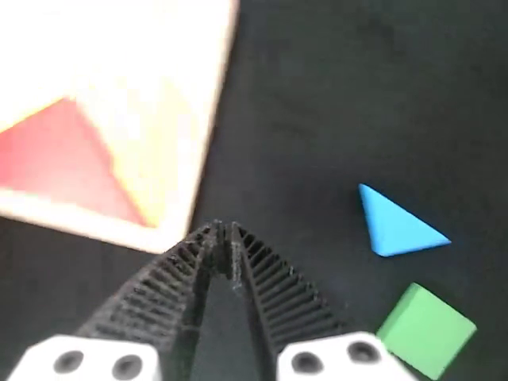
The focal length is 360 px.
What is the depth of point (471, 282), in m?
0.19
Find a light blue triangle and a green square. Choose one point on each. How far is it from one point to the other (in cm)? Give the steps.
Light blue triangle: at (397, 226), depth ≈ 17.3 cm
Green square: at (425, 329), depth ≈ 17.9 cm
Offset in the image plane ≈ 5.4 cm
Depth offset = 17.9 − 17.3 = 0.6 cm
Distance = √(offset in the image plane² + depth offset²) = √(5.4² + 0.6²) = 5.4 cm
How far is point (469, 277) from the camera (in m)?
0.19
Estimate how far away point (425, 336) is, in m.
0.18
